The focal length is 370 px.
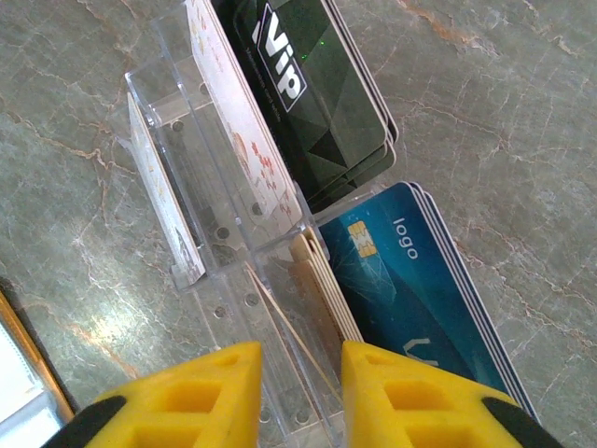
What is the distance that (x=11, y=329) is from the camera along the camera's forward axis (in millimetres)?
209

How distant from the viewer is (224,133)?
21.3cm

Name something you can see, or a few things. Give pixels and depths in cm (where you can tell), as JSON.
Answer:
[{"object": "thin gold card", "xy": [300, 338]}, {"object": "tray", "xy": [159, 104], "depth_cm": 21.8}]

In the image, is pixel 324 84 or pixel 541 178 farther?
pixel 541 178

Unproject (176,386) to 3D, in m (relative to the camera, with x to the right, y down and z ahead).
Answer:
(-0.024, 0.032, 0.070)

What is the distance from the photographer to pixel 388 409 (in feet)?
0.198

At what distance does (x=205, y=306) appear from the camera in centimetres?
20.7

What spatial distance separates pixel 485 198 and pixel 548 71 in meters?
0.081

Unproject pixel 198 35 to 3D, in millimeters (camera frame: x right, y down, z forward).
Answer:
(-40, -71, 139)

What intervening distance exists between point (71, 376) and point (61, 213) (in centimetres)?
9.6

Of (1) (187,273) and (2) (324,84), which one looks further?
(1) (187,273)

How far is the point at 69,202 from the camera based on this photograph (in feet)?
0.713

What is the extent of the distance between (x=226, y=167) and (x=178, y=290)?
0.076 m

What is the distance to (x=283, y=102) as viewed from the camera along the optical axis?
0.119 metres

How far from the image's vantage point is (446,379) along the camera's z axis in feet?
0.229

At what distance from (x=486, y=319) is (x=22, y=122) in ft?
0.884

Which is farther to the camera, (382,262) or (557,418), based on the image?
(557,418)

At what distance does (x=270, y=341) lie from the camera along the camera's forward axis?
0.202 metres
